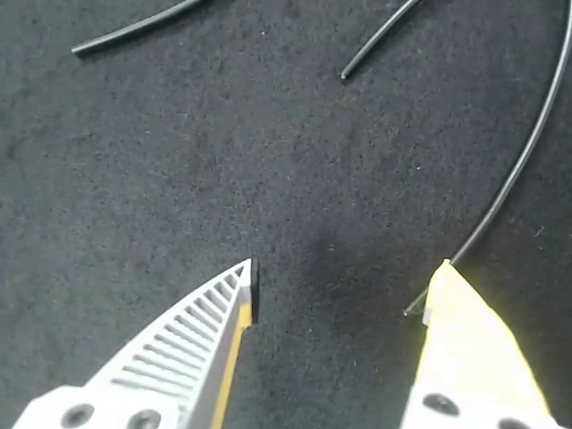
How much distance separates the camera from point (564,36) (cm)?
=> 14.1
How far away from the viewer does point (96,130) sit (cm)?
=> 15.8
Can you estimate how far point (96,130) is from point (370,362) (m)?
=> 0.134
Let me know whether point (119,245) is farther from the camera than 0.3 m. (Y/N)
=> N.
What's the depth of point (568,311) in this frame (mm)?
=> 140
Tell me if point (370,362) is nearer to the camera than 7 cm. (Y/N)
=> N.
